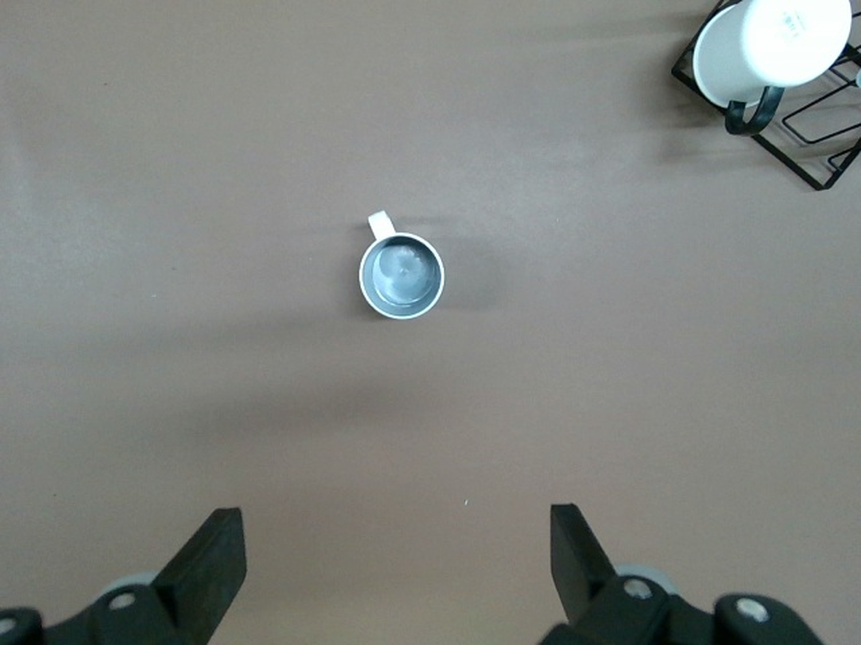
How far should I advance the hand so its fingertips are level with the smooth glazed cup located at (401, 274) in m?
About 0.428 m
